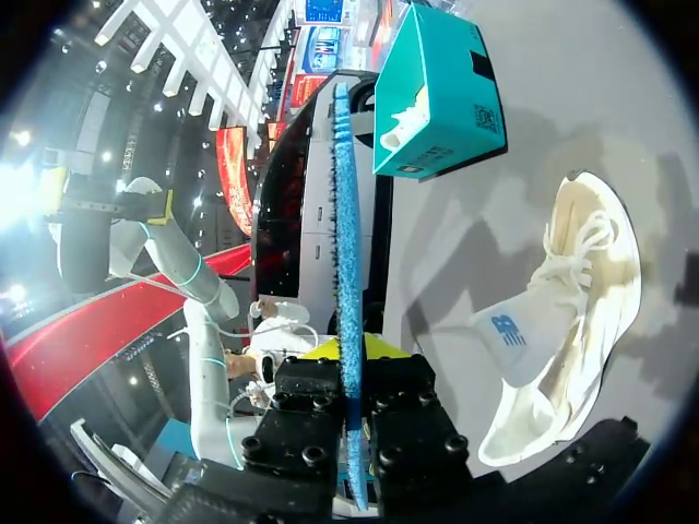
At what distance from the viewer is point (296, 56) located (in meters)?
5.09

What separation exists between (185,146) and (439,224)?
6151 mm

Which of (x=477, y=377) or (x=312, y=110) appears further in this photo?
(x=312, y=110)

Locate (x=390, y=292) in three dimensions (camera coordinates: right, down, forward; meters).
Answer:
(0.140, 0.159, 0.895)

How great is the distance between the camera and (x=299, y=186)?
2492 mm

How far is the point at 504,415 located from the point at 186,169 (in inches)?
251.74

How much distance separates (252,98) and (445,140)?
24.727 feet

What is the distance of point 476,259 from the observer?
37.1cm

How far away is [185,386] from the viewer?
12.722ft

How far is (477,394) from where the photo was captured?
0.31 metres

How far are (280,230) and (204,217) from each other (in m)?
4.11

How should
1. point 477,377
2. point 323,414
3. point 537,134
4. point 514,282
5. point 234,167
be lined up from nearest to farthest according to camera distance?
1. point 323,414
2. point 537,134
3. point 514,282
4. point 477,377
5. point 234,167

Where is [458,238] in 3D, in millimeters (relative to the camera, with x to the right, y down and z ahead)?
(209, -26, 436)

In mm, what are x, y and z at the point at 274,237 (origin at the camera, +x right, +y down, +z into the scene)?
(-916, -161, 2543)

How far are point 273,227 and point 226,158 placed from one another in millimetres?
4108

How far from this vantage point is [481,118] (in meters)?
0.26

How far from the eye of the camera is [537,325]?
10.6cm

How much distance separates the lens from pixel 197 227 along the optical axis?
198.56 inches

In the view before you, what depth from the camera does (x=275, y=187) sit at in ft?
8.07

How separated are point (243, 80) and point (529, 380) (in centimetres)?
826.0

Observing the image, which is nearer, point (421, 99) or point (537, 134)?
point (537, 134)

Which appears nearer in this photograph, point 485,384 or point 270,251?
point 485,384

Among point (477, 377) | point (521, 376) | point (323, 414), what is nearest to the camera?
point (323, 414)
